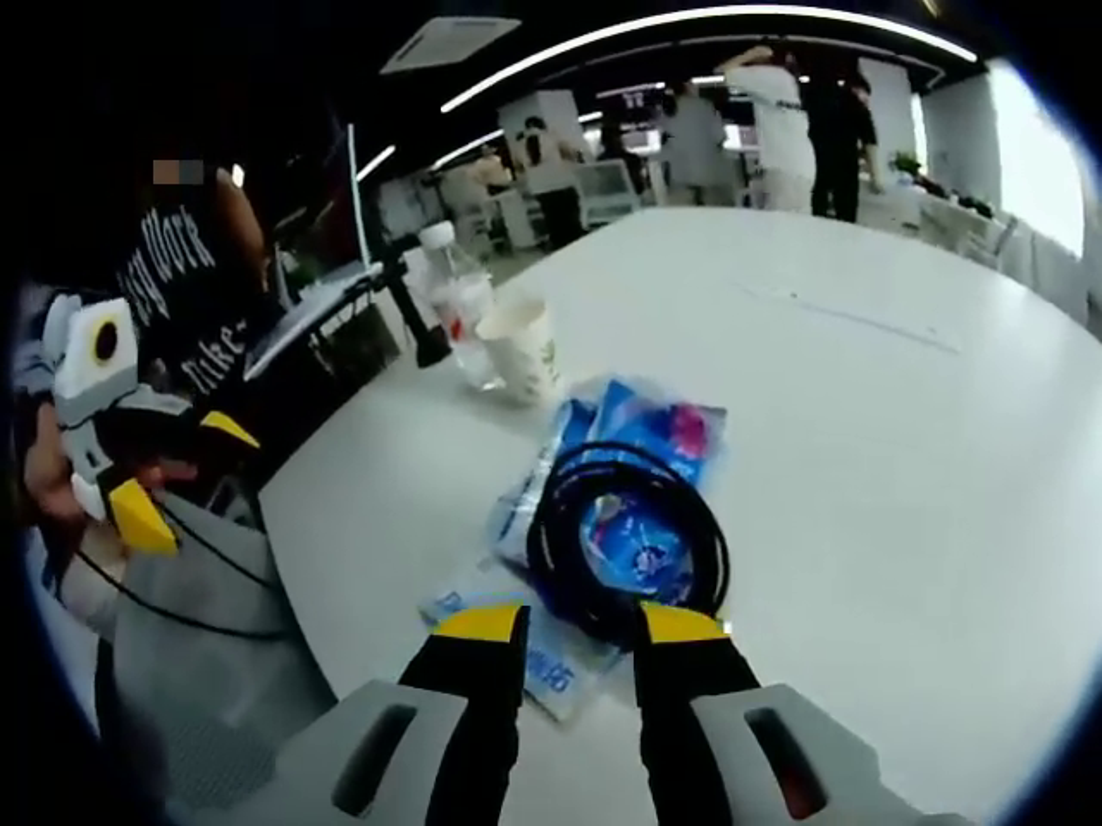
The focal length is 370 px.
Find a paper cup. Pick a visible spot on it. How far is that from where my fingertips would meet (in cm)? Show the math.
Where the fingertips would meet: pixel (599, 577), depth ≈ 12.8 cm
Paper cup: pixel (513, 343), depth ≈ 28.9 cm
Forward = object depth - fingertip depth = 28.9 - 12.8 = 16.1 cm
Right of the fingertips ≈ -5.6 cm
Down from the fingertips ≈ -12.6 cm
Straight-line distance = √(forward² + right² + down²) = √(16.1² + (-5.6)² + (-12.6)²) = 21.2 cm
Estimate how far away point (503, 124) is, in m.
3.614
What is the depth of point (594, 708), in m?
0.145
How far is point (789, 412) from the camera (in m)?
0.254
